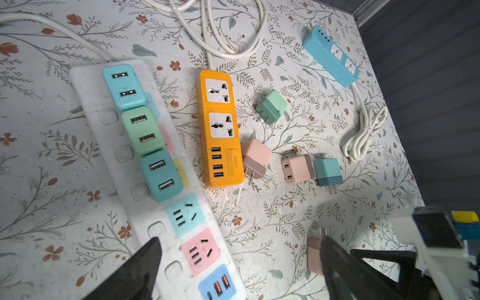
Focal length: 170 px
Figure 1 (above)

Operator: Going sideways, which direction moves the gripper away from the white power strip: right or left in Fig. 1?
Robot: right
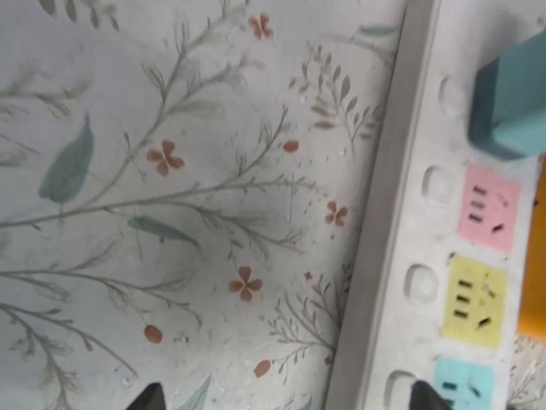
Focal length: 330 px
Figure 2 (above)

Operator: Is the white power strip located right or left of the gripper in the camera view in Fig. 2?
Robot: right
